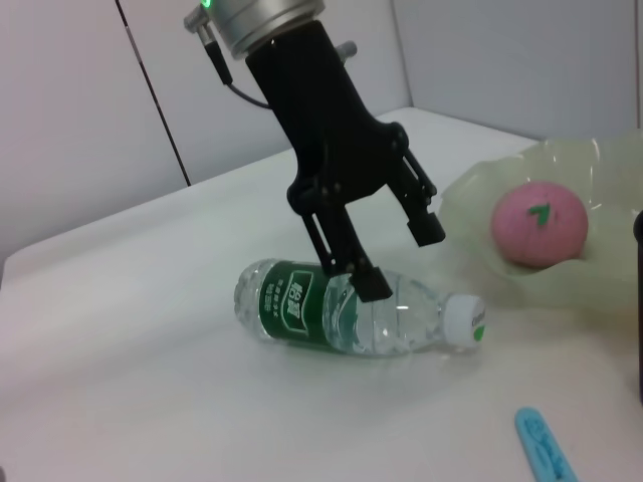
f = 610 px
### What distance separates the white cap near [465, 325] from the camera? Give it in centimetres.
Approximately 36.5 cm

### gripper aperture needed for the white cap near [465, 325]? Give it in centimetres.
Approximately 2.5 cm

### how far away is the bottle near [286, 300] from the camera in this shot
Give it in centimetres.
Approximately 41.4 cm

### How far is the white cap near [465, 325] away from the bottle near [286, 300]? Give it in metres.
Approximately 0.121 m

